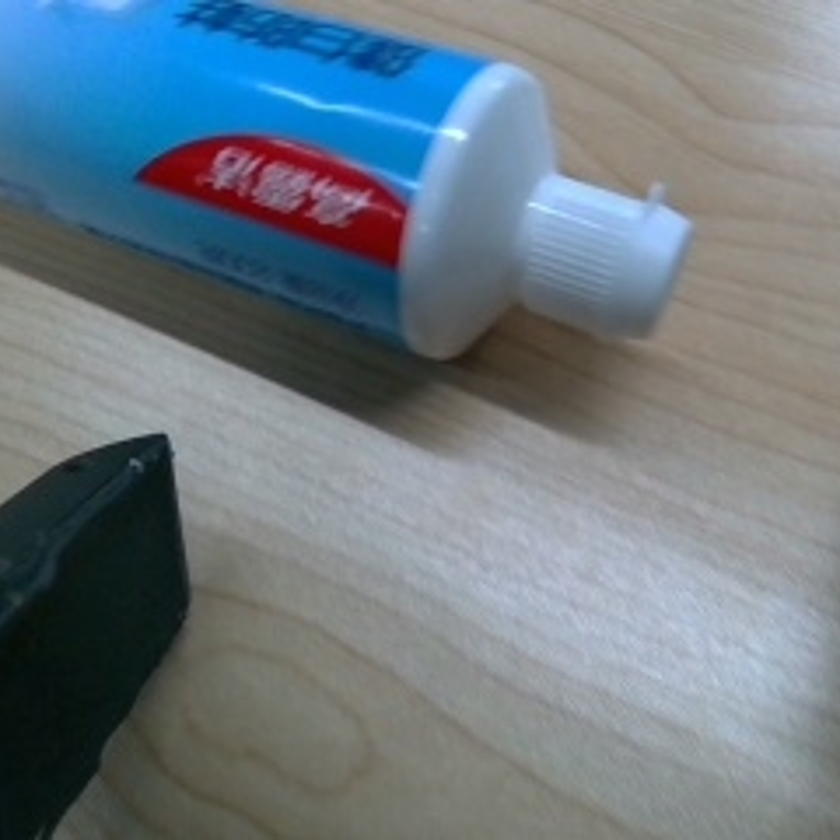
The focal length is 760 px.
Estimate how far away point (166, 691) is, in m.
0.09
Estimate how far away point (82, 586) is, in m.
0.07
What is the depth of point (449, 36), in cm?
14.5
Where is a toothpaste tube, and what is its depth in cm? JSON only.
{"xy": [309, 152], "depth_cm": 8.6}
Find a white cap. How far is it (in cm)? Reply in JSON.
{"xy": [603, 236], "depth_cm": 8.9}
